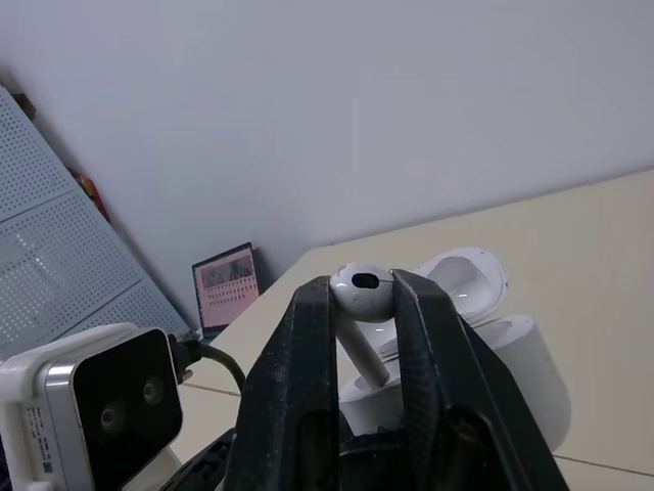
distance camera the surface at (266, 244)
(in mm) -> 971 mm.
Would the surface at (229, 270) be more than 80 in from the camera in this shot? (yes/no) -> No.
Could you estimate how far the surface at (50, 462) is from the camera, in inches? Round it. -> 4 in.
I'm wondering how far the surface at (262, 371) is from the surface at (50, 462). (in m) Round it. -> 0.09 m.
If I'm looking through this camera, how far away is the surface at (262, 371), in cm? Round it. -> 7 cm.
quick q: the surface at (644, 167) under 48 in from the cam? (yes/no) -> Yes.
